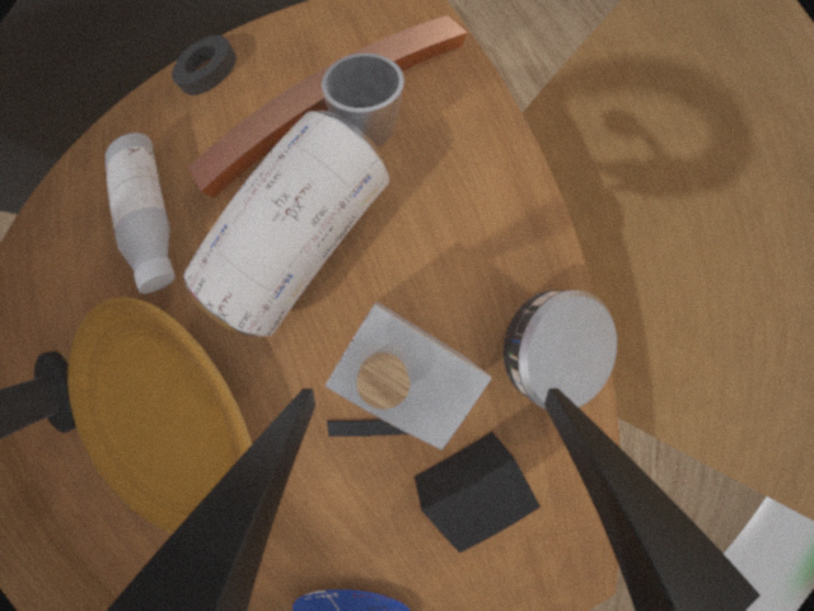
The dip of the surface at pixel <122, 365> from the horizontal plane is 0 deg.
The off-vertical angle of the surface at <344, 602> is 90 deg.
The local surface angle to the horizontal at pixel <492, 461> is 90 deg.
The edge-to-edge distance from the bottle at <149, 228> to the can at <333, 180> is 3.1 cm.
